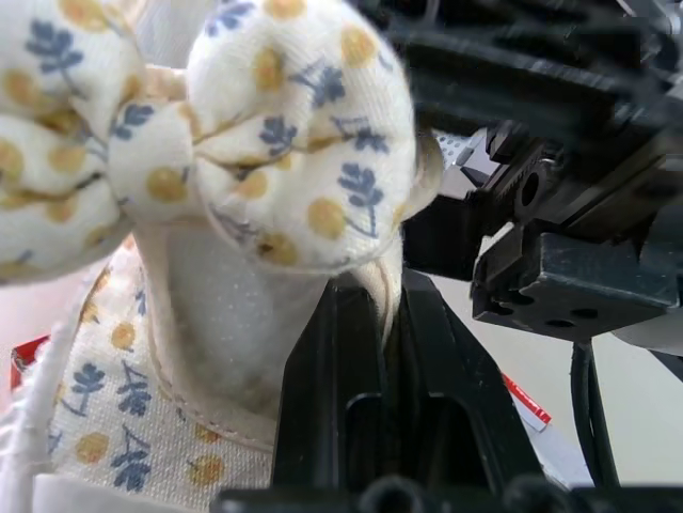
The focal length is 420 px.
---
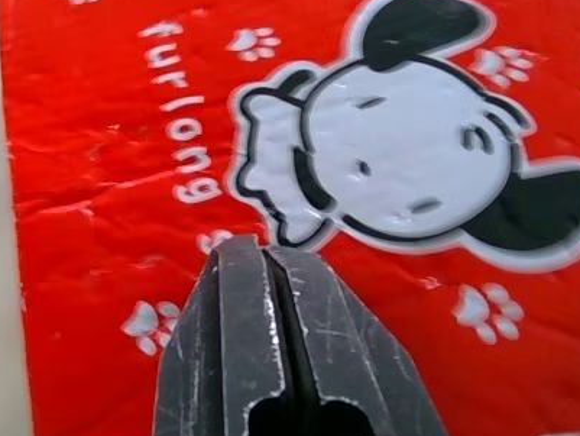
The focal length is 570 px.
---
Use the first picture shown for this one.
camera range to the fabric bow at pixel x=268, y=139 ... 2.2 inches
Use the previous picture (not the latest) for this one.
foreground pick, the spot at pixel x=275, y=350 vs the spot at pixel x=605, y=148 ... The spot at pixel x=605, y=148
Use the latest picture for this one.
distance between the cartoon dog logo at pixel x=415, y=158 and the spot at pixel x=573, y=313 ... 1.7 inches
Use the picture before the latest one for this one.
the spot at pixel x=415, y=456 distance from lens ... 2.6 inches
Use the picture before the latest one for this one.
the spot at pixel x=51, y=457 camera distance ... 3.3 inches
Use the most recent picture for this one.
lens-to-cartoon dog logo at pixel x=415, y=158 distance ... 4.9 inches
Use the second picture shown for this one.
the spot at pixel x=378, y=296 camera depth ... 4.4 inches
